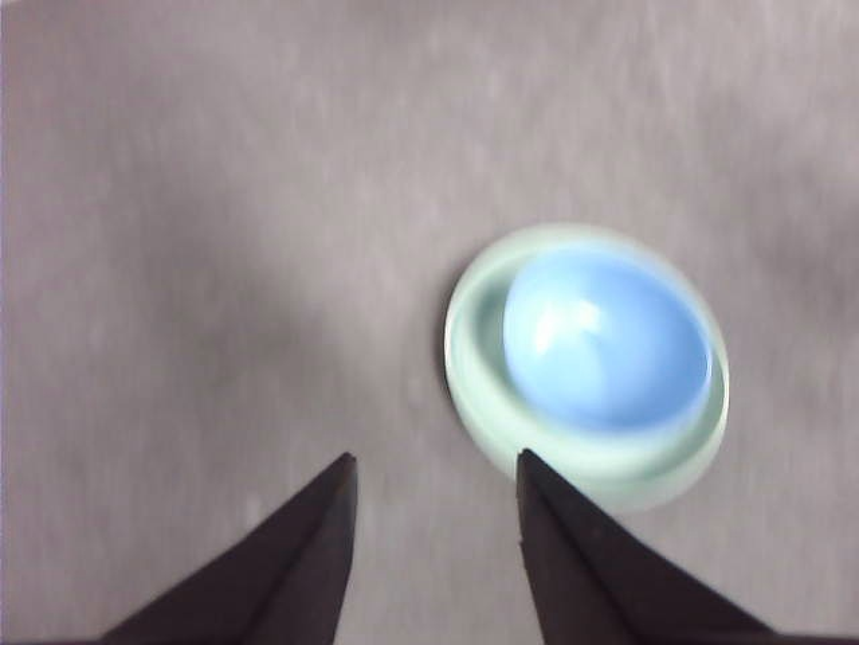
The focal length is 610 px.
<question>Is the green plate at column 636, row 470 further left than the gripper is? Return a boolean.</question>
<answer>false</answer>
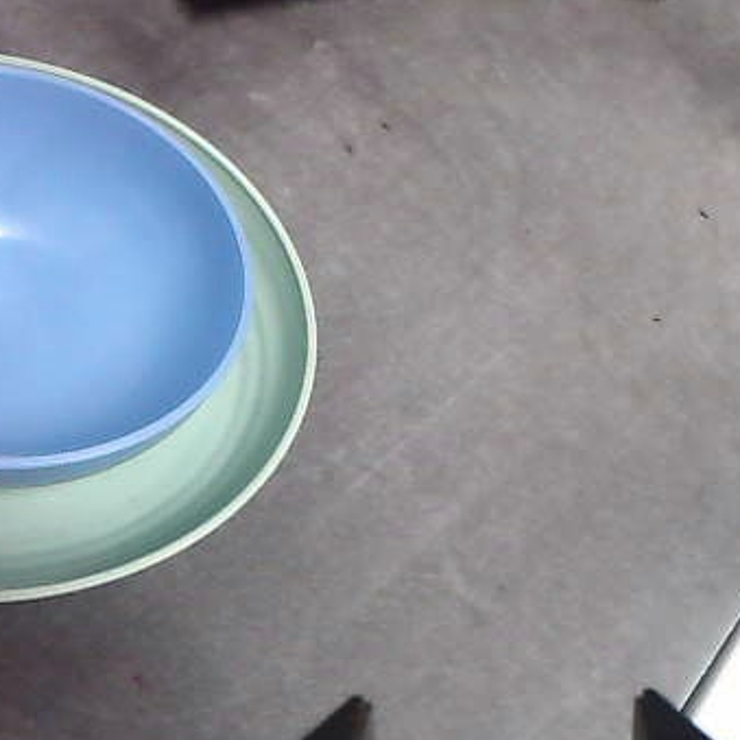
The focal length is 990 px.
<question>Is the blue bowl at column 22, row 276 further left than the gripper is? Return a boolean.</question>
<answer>true</answer>
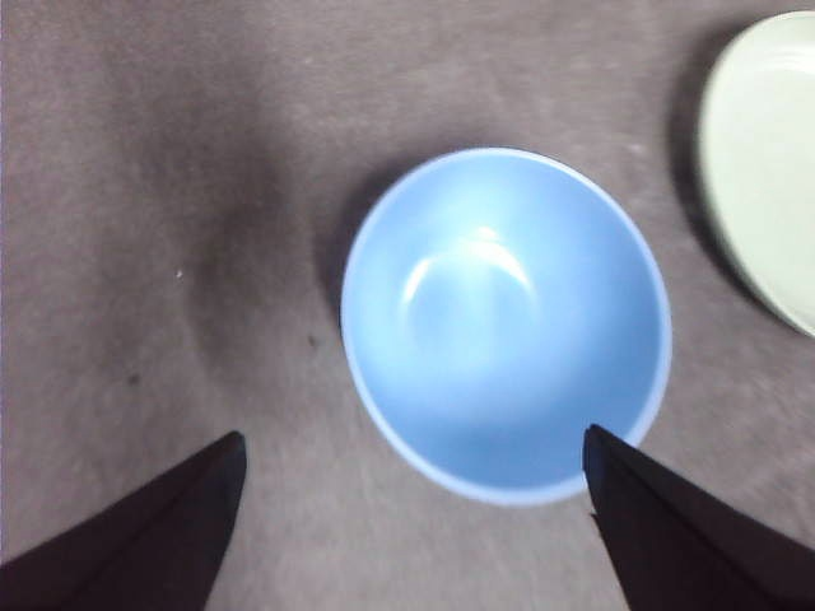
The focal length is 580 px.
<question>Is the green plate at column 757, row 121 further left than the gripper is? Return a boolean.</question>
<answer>false</answer>
